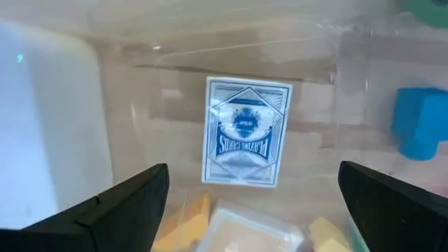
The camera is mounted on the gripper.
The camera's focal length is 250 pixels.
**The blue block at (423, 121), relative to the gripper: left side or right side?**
Right.

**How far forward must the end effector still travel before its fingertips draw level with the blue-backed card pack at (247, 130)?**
Around 9.3cm.

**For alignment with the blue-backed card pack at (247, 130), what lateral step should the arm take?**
Left 0.2cm.

